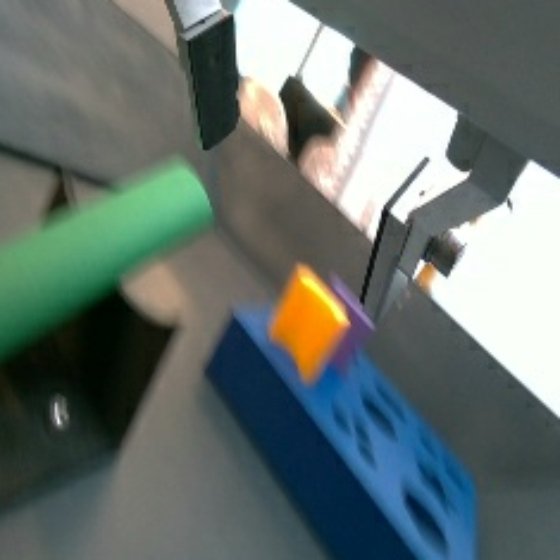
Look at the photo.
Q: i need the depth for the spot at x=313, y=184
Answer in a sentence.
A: The spot at x=313, y=184 sits 63.6 centimeters from the camera.
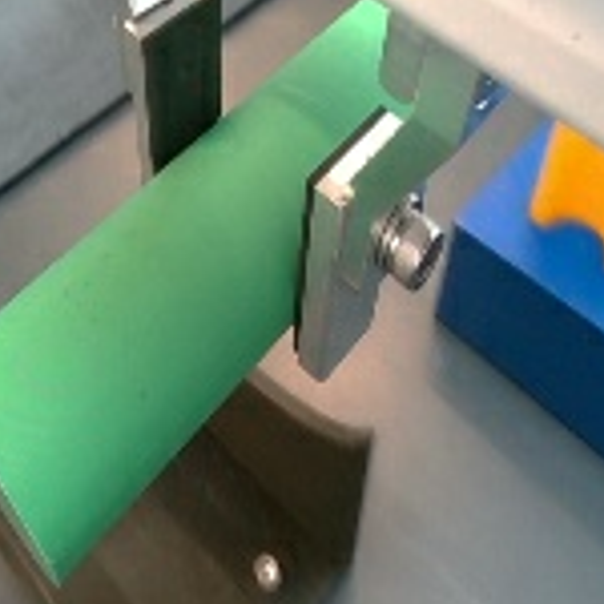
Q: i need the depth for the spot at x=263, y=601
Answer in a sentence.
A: The spot at x=263, y=601 sits 25.3 centimeters from the camera.
